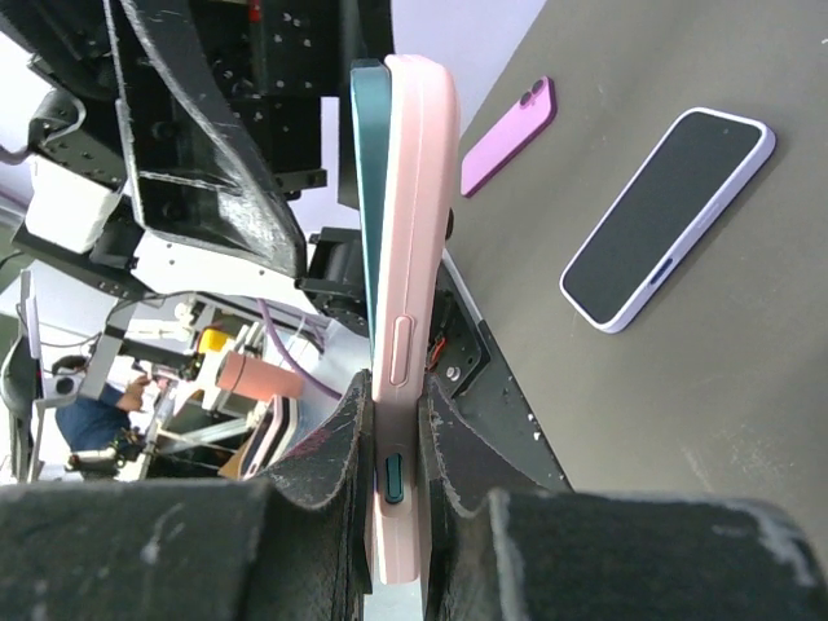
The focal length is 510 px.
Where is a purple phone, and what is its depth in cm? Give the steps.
Location: (533, 113)
Opposite edges: (461, 184), (554, 91)
Size in the image = sqrt((554 - 461)^2 + (184 - 91)^2) = 132 px
True size ≈ 14.7 cm
Depth = focal length * true size / size in the image = 510 * 14.7 / 132 = 56.8 cm
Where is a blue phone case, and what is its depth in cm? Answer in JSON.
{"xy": [369, 74], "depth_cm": 10.3}
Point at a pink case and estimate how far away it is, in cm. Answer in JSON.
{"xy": [423, 96], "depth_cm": 9.1}
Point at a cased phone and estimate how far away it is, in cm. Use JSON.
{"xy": [712, 152], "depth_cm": 30.7}
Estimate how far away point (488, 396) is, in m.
0.428
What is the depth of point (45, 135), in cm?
29.3
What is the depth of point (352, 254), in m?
0.451
